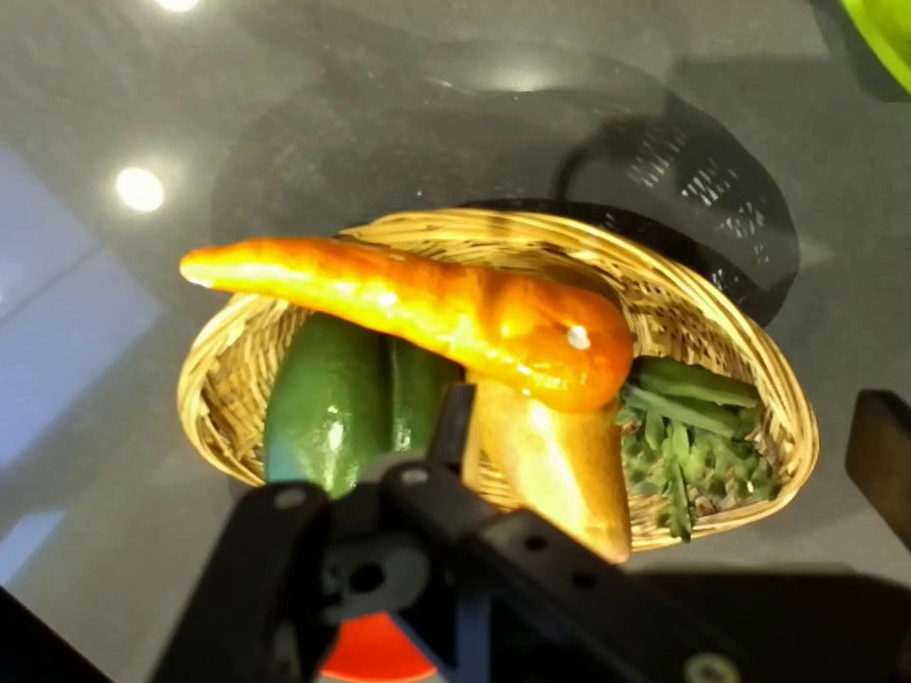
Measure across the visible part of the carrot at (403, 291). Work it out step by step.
True size ≈ 12.1 cm
Opposite edges: (253, 239), (628, 369)
Apparent size = √((628 − 253)² + (369 − 239)²) = 397 px
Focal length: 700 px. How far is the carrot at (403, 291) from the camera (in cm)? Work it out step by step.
Distance from the camera = focal length × true size ÷ apparent size = 700 × 12.1 ÷ 397 = 21.3 cm
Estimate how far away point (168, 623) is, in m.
0.545
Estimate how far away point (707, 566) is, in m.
0.405
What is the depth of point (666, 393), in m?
0.236
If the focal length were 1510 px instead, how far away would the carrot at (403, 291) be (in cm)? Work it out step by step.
Distance from the camera = focal length × true size ÷ apparent size = 1510 × 12.1 ÷ 397 = 46.0 cm
